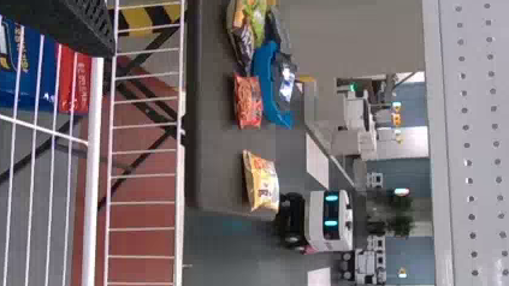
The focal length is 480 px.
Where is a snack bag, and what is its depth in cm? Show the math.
Position in the image: (260, 171)
Edge pixels: (258, 157), (265, 207)
Size in the image = sqrt((265 - 258)^2 + (207 - 157)^2) = 50 px
True size: about 16.5 cm
Depth = focal length * true size / size in the image = 480 * 16.5 / 50 = 158.4 cm
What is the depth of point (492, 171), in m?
0.409
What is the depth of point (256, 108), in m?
1.524
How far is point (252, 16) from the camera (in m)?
1.531
